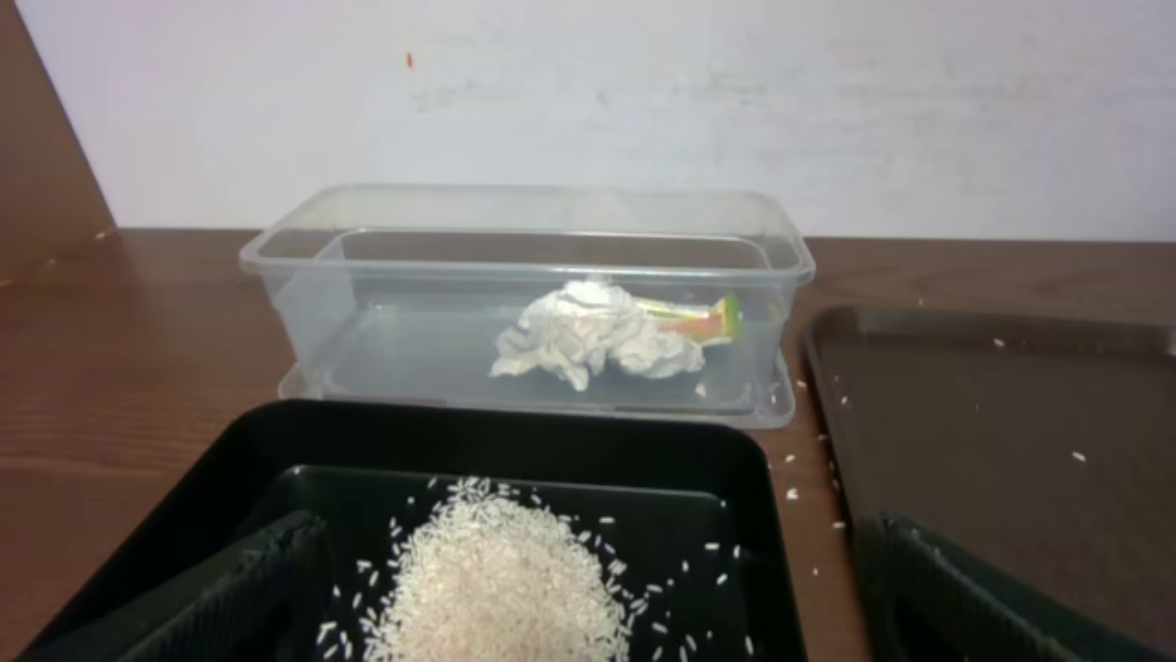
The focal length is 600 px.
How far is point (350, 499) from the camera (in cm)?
31.1
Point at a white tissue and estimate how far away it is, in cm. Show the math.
Position in the image: (585, 328)
Opposite edges: (517, 324), (702, 355)
Size in the image = √((702 − 517)² + (355 − 324)²) = 188 px
Actual size ≈ 10.9 cm
Depth = focal length × actual size ÷ size in the image = 600 × 10.9 ÷ 188 = 34.8 cm
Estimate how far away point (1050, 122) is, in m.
0.545
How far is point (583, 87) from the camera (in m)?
0.540
